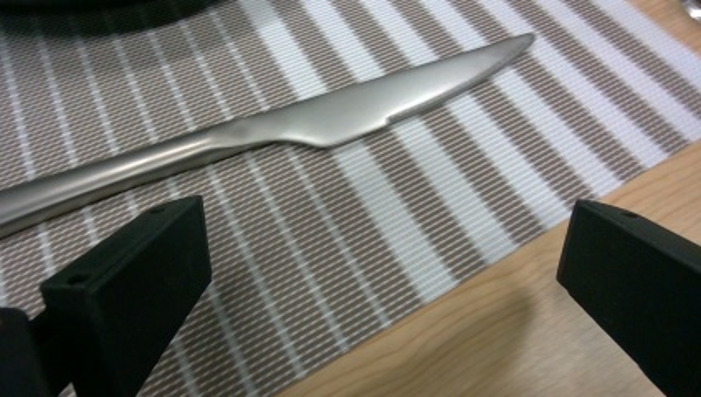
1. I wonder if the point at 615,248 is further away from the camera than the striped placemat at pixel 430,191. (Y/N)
N
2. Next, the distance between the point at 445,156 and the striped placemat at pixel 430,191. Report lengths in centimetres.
~1.4 cm
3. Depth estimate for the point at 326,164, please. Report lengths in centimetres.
~11.8 cm
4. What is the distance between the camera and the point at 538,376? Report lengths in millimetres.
~94 mm
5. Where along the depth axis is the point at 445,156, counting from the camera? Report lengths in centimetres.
~12.1 cm
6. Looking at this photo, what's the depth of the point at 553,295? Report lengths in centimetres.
~10.3 cm
